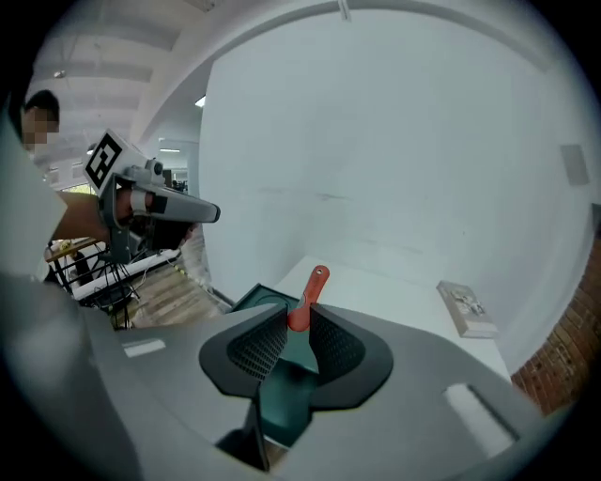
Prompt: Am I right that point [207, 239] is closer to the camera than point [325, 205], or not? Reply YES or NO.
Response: NO.

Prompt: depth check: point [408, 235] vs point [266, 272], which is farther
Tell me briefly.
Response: Looks like point [266, 272].

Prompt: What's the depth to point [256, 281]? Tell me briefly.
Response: Somewhere near 91.3 cm.

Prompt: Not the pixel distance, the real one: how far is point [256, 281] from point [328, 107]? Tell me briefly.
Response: I get 102.5 cm.

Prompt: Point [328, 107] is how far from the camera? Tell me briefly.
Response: 44.3 cm, roughly.

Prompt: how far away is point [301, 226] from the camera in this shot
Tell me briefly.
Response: I'd say 64.9 cm.

